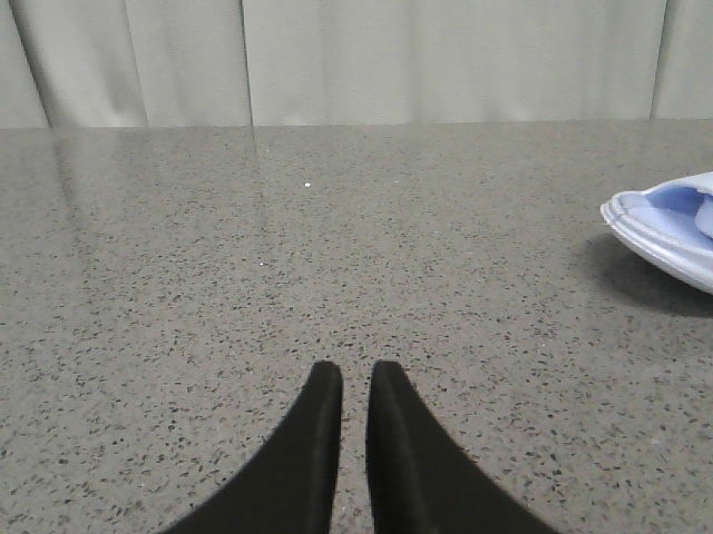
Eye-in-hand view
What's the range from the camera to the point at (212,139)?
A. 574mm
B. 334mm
A
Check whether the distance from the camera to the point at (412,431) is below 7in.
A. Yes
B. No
A
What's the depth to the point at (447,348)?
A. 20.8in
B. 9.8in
B
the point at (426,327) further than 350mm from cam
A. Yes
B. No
B
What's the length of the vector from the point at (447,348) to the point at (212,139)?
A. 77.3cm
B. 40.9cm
B
